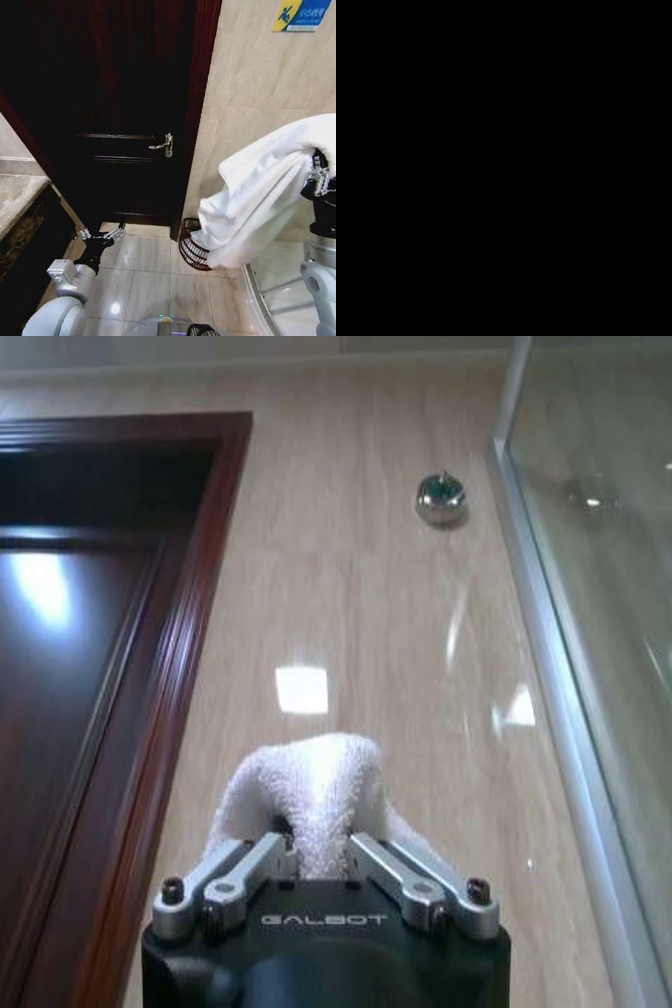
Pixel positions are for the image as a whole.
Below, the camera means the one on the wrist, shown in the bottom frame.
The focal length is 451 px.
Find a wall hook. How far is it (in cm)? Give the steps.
Pixel: (441, 496)
Edge pixels: (414, 504), (465, 496)
Span in the image = √((465 − 414)² + (504 − 496)²) = 52 px
Real span ≈ 9.4 cm
Distance from the camera = focal length × real span ÷ span in the image = 451 × 9.4 ÷ 52 = 81.5 cm
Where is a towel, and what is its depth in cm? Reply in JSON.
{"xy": [311, 784], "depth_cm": 20.3}
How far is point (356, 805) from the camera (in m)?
0.194
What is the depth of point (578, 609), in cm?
62.2
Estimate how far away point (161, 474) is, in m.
1.040
